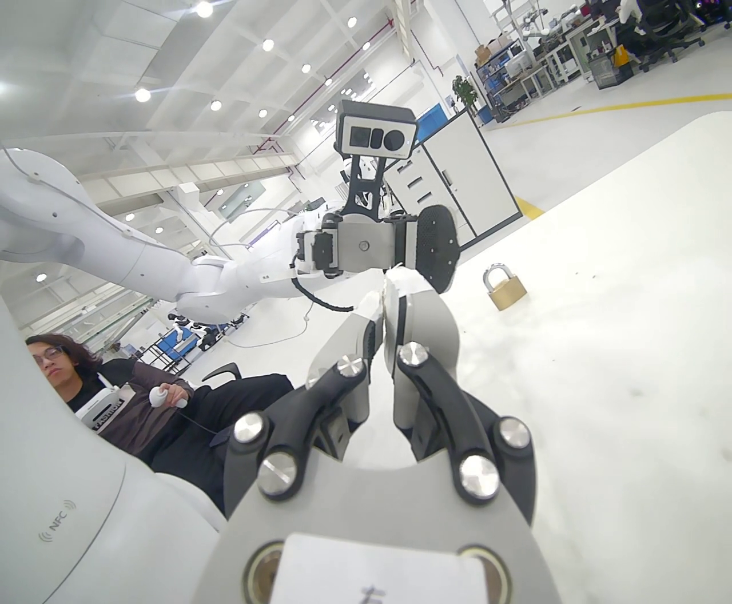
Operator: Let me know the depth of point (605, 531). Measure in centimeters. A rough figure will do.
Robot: 14 cm or so.
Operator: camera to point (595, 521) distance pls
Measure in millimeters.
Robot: Close to 142 mm.
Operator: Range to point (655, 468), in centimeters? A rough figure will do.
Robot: 14 cm, roughly.
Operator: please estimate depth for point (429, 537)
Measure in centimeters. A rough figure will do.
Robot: Point (429, 537) sits about 5 cm away.
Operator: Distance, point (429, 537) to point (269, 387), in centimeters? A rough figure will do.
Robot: They're about 120 cm apart.
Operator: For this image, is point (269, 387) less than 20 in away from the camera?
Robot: Nope
